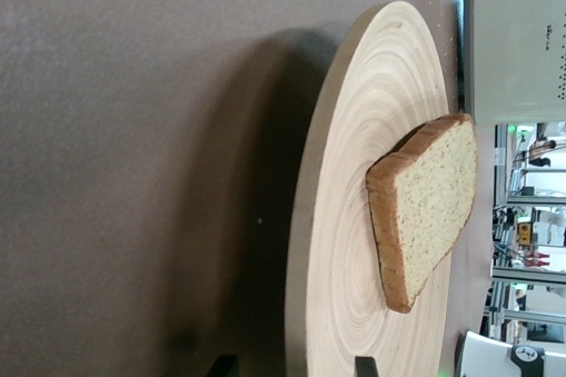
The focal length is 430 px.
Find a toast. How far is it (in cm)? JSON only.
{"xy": [426, 206], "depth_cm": 30.7}
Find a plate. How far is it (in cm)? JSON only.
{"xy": [336, 296], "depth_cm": 24.2}
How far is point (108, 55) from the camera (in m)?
0.12
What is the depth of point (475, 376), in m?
0.80
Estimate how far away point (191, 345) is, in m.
0.16
